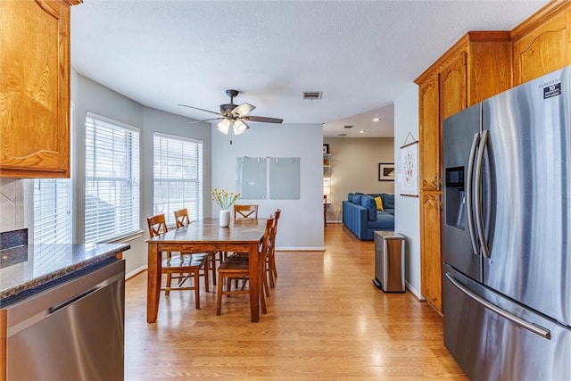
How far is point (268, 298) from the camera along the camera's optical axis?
302cm

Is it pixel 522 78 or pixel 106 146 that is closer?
pixel 522 78

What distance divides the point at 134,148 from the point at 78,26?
6.90ft

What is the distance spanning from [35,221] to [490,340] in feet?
11.2

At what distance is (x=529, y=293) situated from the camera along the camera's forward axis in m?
1.26

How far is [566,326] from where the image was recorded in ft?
3.70

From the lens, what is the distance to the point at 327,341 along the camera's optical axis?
2.21m

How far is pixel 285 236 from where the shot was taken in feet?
17.1

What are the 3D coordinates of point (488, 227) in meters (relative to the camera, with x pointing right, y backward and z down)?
(1.10, -1.47, 0.20)

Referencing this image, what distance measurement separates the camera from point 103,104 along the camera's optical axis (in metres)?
3.27

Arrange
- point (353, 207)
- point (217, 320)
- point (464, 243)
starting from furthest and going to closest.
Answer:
point (353, 207)
point (217, 320)
point (464, 243)

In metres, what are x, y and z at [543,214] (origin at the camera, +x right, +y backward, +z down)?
(1.13, -1.20, 0.11)

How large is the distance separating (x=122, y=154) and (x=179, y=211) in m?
1.12

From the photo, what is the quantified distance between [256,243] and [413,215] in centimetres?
186

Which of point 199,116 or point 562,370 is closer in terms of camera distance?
point 562,370

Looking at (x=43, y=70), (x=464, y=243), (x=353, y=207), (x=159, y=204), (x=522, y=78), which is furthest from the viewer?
(x=353, y=207)

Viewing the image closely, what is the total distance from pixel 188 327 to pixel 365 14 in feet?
9.34

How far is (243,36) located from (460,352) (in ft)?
8.80

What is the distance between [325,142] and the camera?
855cm

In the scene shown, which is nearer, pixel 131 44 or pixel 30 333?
pixel 30 333

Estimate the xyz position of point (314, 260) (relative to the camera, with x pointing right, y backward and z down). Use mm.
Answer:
(485, -4555, 1165)

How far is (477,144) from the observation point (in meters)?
1.54

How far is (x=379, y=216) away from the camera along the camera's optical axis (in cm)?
631
